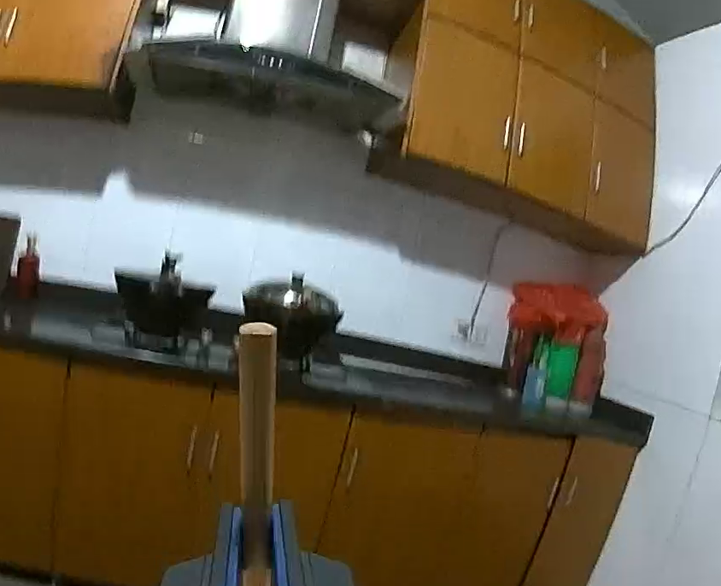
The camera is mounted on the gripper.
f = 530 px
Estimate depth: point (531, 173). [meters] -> 1.78 m.
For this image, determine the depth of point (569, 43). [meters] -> 1.83 m.
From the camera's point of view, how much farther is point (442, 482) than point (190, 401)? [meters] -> 0.23 m.
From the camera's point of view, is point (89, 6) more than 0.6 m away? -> Yes.
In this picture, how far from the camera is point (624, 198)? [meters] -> 1.92 m.
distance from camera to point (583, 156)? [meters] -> 1.85 m.
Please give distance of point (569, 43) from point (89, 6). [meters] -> 1.71 m.
